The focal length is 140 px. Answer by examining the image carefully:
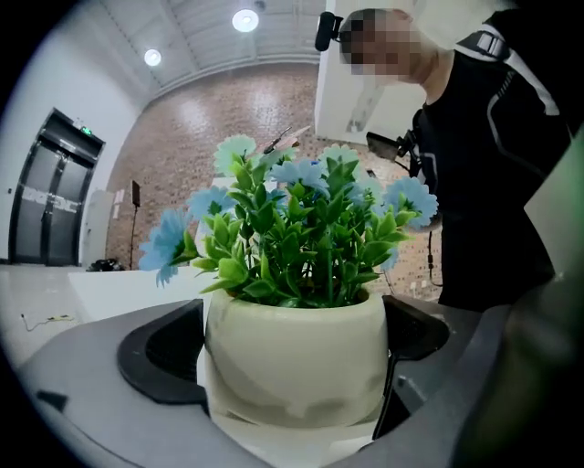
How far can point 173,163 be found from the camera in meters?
1.759

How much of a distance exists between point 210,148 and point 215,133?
317 mm

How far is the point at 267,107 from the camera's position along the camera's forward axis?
190.2 centimetres

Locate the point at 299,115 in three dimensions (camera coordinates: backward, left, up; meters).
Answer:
(-1.871, -0.063, 1.914)

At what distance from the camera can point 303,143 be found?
1790 millimetres

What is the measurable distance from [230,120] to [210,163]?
0.916 metres

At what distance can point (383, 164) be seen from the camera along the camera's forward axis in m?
1.764

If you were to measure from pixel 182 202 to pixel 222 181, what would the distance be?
2.319ft

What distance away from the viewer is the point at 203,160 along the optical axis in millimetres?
1758

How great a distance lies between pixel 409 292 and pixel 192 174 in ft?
11.592

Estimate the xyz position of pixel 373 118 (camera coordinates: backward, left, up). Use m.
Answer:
(-1.520, -1.133, 1.669)

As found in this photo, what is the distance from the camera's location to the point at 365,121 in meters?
1.657

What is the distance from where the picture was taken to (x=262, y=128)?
6.006 ft

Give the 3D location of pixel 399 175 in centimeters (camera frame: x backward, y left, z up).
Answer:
(-174.5, -157.9, 88.3)

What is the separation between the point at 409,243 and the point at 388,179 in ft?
3.132

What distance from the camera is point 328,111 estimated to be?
136.6cm

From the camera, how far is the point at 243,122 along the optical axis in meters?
1.851
